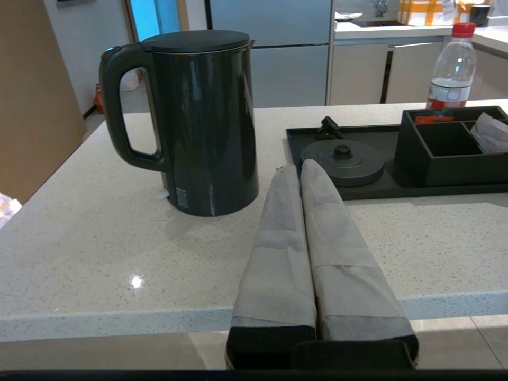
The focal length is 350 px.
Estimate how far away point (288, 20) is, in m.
1.77
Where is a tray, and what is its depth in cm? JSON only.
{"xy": [367, 188], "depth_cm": 54.0}
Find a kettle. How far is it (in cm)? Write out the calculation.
Location: (198, 116)
Opposite edges: (107, 127), (253, 121)
Size in pixels = √((253 - 107)² + (127 - 121)²) = 146 px
True size ≈ 17.8 cm
Distance from the camera = focal length × true size / size in pixels = 350 × 17.8 / 146 = 42.7 cm
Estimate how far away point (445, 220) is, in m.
0.47
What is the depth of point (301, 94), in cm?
198.0
